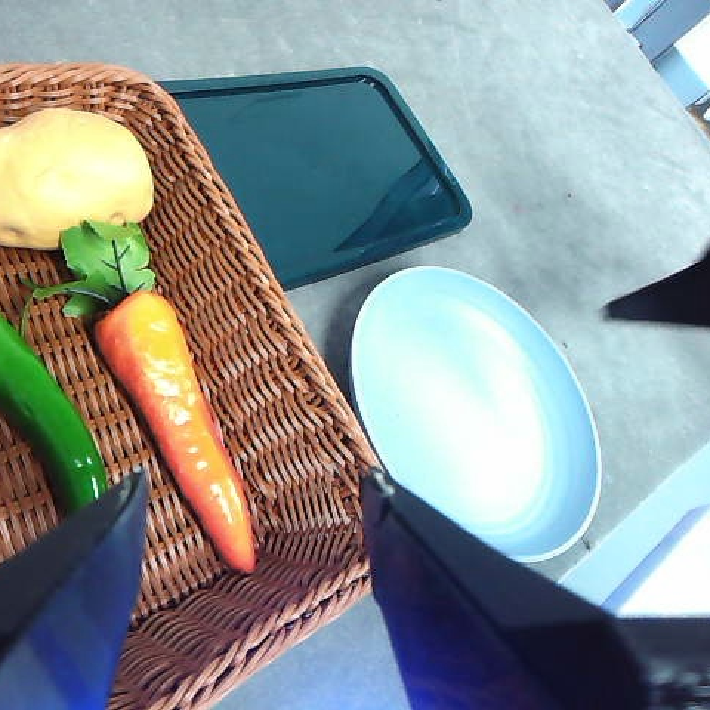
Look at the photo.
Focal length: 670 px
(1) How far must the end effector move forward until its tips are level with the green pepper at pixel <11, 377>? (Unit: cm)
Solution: approx. 14.6 centimeters
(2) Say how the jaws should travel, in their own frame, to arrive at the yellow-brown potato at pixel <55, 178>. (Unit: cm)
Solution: left: 9.0 centimeters, then up: 4.1 centimeters, then forward: 19.7 centimeters
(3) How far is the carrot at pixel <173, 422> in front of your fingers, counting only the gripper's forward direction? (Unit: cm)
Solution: approx. 16.2 centimeters
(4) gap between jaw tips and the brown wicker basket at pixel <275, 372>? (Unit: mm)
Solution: approx. 204 millimeters
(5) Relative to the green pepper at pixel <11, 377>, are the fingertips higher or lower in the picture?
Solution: lower
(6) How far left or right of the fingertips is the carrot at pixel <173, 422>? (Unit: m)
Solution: left: 0.038 meters
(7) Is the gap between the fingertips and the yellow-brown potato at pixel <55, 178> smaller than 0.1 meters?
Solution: no
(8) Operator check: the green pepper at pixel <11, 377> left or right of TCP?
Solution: left
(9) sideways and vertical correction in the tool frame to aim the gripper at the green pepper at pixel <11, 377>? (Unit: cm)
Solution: left: 10.3 centimeters, then down: 3.6 centimeters
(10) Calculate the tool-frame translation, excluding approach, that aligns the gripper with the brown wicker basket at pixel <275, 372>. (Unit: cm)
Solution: right: 1.0 centimeters, then down: 5.3 centimeters
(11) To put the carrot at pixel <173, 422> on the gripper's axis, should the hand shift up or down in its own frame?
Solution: down
